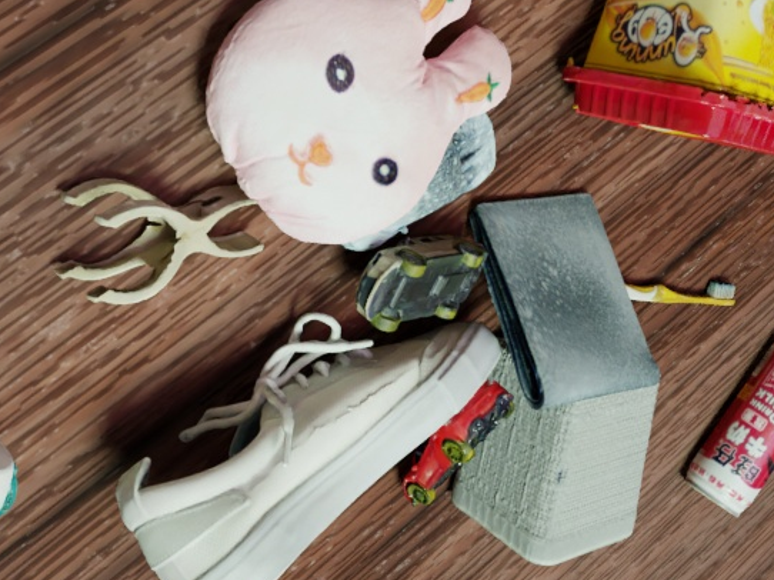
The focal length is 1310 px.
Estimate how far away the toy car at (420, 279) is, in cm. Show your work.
Edge pixels: (359, 278), (480, 277)
Actual span: about 6.3 cm
Apparent span = sqrt((480 - 359)^2 + (278 - 277)^2) = 121 px
Distance = focal length * actual span / apparent span = 1310 * 6.3 / 121 = 68.2 cm
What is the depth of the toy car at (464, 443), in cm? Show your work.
Edge pixels: (505, 388), (405, 496)
Actual span: about 8.4 cm
Apparent span = sqrt((505 - 405)^2 + (496 - 388)^2) = 147 px
Distance = focal length * actual span / apparent span = 1310 * 8.4 / 147 = 74.9 cm
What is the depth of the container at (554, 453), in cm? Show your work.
Edge pixels: (453, 503), (655, 384)
Actual span: about 14.3 cm
Apparent span = sqrt((655 - 453)^2 + (503 - 384)^2) = 234 px
Distance = focal length * actual span / apparent span = 1310 * 14.3 / 234 = 80.1 cm
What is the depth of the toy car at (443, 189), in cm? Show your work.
Edge pixels: (488, 115), (354, 252)
Actual span: about 9.7 cm
Apparent span = sqrt((488 - 354)^2 + (252 - 115)^2) = 192 px
Distance = focal length * actual span / apparent span = 1310 * 9.7 / 192 = 66.2 cm
